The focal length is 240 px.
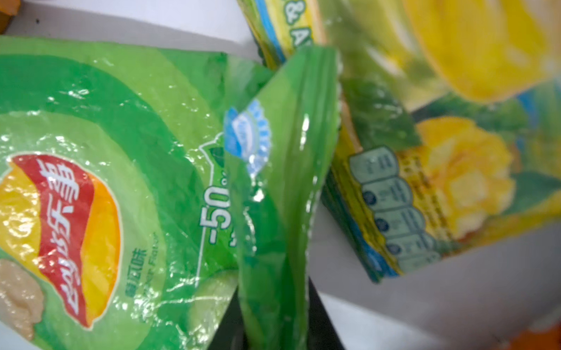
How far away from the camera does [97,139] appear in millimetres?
93

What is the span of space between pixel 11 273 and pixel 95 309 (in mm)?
50

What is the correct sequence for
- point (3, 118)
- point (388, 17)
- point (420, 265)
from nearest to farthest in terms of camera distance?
point (388, 17), point (420, 265), point (3, 118)

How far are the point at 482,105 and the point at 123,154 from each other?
0.114 m

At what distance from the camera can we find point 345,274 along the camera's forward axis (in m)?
0.099

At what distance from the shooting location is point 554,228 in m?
0.077

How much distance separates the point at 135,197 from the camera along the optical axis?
0.315 feet

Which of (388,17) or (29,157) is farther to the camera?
(29,157)

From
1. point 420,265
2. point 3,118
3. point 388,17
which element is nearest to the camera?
point 388,17

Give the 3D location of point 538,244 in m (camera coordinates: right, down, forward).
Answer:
(0.081, 0.020, 0.078)

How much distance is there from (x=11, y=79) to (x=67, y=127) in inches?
1.08

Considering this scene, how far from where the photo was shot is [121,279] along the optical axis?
0.344ft

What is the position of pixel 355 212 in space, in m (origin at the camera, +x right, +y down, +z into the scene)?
(0.023, 0.010, 0.074)

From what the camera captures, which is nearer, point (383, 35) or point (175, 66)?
point (383, 35)

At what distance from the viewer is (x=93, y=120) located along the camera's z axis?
3.56 inches

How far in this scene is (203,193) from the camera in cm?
8.9

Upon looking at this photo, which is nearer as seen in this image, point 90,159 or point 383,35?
point 383,35

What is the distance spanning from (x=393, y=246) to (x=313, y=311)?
1.19 inches

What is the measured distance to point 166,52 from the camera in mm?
81

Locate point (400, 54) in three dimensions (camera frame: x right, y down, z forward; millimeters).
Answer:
(27, -26, 52)

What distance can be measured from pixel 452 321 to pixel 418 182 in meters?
0.063

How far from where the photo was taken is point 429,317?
0.094 m
